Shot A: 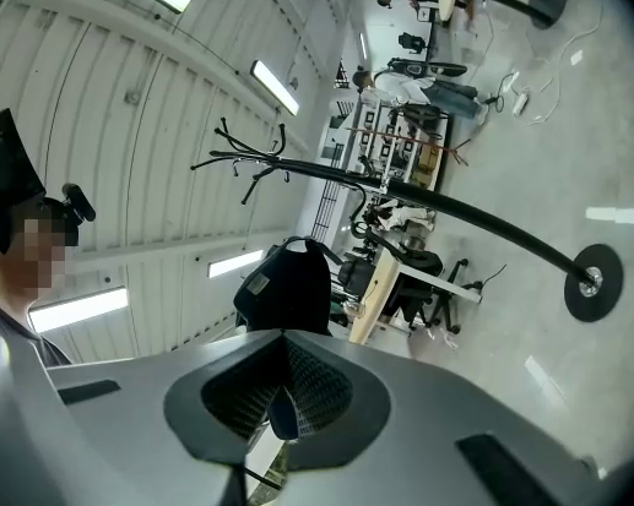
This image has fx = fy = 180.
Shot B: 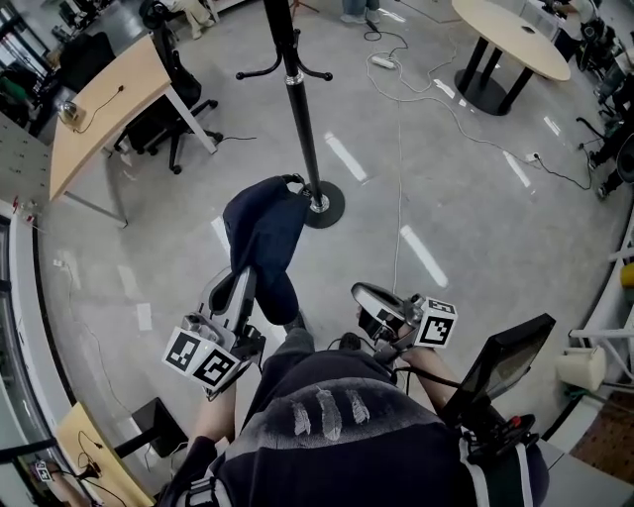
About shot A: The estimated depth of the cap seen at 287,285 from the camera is 0.9 feet.
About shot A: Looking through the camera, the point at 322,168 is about 1.8 feet away.
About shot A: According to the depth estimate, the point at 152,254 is 4.5 feet from the camera.
